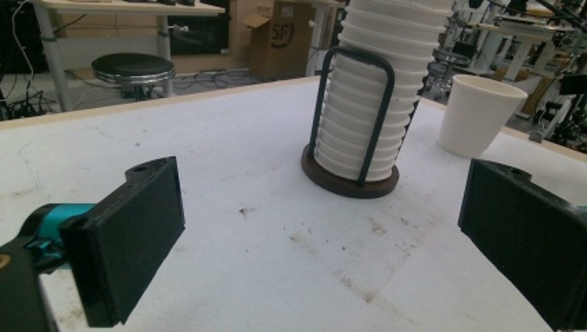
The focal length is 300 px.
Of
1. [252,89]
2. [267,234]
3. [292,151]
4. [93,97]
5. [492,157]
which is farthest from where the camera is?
[93,97]

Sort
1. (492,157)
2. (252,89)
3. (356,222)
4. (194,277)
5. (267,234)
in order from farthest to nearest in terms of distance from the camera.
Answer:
1. (252,89)
2. (492,157)
3. (356,222)
4. (267,234)
5. (194,277)

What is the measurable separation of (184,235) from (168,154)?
124 mm

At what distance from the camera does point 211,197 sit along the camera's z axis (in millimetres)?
268

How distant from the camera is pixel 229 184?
11.30 inches

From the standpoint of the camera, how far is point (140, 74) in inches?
48.06

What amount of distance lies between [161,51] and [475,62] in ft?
11.658

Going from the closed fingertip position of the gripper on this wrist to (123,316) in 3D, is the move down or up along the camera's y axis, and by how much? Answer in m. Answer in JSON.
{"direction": "down", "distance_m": 0.023}

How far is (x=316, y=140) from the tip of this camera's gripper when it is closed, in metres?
0.204

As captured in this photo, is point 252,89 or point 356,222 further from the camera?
point 252,89

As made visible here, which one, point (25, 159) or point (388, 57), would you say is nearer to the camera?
point (388, 57)

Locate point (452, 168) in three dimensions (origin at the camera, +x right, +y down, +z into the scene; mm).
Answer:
(202, 3, 382)

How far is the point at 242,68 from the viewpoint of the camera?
2943 mm

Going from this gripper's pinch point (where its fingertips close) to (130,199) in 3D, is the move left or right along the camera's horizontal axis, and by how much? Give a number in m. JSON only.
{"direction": "left", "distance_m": 0.044}

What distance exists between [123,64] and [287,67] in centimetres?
166.0

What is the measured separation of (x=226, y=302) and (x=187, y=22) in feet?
9.042

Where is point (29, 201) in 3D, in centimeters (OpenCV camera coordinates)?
(-20.7, 2.8, 23.3)

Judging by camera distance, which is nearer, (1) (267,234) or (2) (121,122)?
(1) (267,234)

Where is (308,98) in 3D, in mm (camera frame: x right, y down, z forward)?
(25, -119, 534)

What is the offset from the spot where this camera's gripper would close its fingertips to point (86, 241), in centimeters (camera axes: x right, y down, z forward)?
(-4.7, 0.6, -6.0)

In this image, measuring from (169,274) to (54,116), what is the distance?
28.8 cm

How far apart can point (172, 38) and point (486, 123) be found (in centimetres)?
263.1

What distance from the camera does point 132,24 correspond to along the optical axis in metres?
1.893

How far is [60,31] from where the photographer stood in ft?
5.615

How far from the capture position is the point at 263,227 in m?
0.244

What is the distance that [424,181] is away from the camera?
34.1 centimetres

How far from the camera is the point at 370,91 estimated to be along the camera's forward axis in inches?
10.05
